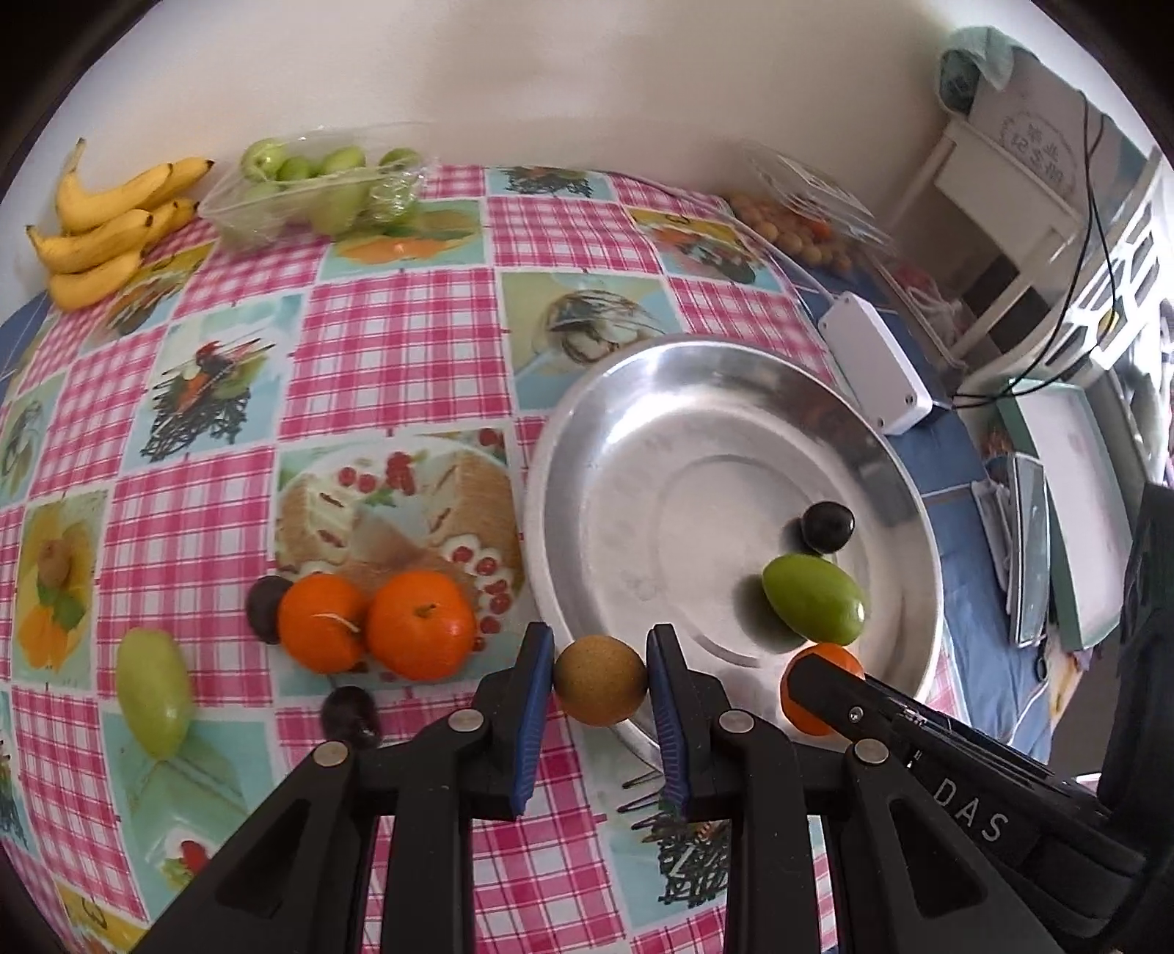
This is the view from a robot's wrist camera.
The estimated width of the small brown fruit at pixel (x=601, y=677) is 0.9 inches.
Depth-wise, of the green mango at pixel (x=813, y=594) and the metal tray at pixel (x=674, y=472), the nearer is the green mango.
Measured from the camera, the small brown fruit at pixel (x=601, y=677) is 4.3 inches away.
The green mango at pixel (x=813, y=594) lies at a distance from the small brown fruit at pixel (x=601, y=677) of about 4.6 inches.
